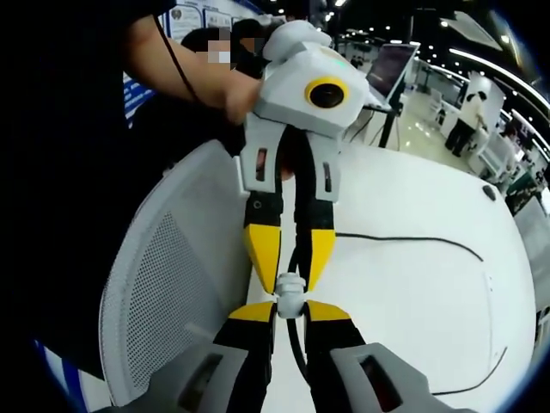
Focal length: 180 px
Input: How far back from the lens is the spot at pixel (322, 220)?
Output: The depth is 132 millimeters.
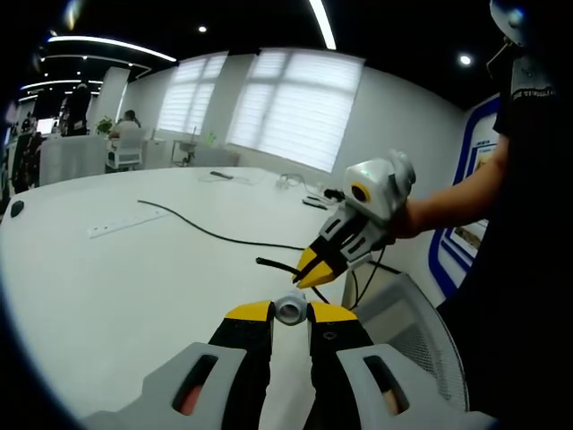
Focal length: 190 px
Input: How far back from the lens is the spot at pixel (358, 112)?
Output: The depth is 2072 millimeters.
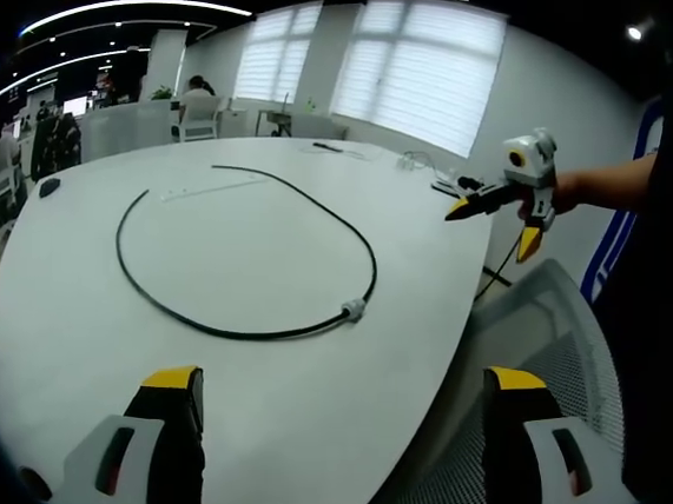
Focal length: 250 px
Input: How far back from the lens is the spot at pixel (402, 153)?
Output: The depth is 2472 millimeters.
